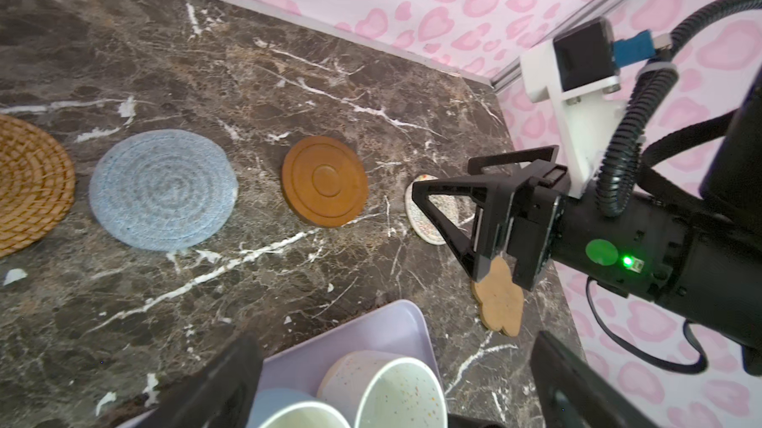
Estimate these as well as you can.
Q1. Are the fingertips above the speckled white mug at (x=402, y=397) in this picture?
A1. yes

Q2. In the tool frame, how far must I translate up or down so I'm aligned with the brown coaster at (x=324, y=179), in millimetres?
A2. down: 62 mm

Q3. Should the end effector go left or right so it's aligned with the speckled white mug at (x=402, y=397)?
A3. right

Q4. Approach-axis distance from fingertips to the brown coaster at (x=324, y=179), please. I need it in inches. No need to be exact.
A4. 10 in

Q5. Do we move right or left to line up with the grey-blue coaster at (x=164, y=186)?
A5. left

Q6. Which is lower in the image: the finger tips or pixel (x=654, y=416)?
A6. pixel (x=654, y=416)

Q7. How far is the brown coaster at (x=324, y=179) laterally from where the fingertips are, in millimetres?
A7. left: 81 mm

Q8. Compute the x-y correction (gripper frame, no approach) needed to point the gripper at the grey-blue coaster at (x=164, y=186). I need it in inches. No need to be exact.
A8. left: 8 in, down: 1 in

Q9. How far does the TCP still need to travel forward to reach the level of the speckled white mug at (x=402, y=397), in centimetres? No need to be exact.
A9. 10 cm

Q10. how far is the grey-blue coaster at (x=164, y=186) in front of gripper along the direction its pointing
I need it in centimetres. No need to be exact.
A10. 17 cm

